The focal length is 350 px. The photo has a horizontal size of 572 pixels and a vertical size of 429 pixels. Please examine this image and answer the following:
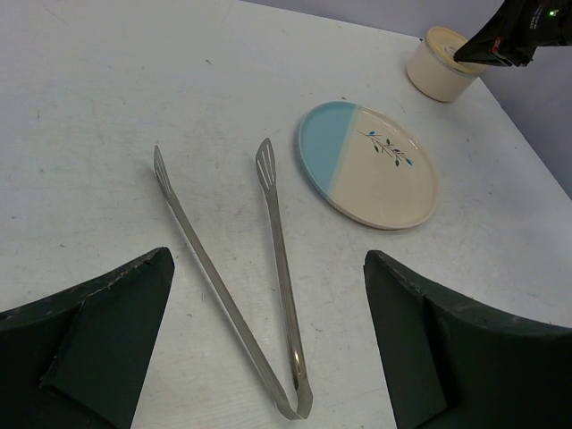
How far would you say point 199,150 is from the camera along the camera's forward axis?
39.4 cm

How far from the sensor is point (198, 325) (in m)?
0.298

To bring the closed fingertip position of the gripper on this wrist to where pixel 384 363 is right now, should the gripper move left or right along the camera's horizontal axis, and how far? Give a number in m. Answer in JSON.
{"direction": "right", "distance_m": 0.042}

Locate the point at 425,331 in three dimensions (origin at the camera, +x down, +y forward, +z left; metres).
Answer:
(0.028, 0.086, -0.036)

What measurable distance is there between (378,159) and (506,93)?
18.68 inches

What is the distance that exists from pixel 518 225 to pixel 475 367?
0.553m

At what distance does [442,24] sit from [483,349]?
0.859 meters

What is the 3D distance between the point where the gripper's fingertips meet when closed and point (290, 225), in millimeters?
234

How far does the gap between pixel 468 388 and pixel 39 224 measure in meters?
0.335

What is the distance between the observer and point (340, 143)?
0.467 metres

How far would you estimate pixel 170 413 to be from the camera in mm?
260

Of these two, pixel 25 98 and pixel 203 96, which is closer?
pixel 25 98

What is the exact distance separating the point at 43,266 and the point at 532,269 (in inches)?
22.52

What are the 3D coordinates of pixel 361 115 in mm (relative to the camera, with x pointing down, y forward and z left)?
(-150, 514, -121)

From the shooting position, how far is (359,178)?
0.446 m

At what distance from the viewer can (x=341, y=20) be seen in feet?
2.190

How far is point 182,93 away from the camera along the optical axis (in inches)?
16.99

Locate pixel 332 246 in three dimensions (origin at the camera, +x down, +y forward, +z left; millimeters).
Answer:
(31, 387, -59)

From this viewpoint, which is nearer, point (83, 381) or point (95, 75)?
point (83, 381)

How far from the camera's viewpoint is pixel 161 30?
47.8 centimetres

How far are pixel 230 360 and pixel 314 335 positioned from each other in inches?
3.24

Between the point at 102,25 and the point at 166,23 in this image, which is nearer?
the point at 102,25

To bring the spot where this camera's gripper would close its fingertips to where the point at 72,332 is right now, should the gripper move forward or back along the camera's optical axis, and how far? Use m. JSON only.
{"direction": "back", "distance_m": 0.069}

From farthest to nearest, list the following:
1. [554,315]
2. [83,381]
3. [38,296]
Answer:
1. [554,315]
2. [38,296]
3. [83,381]

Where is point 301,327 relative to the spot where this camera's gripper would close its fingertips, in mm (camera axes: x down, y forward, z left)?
(86, 179, -26)

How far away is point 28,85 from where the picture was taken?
0.364 meters

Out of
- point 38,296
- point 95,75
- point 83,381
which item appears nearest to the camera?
point 83,381
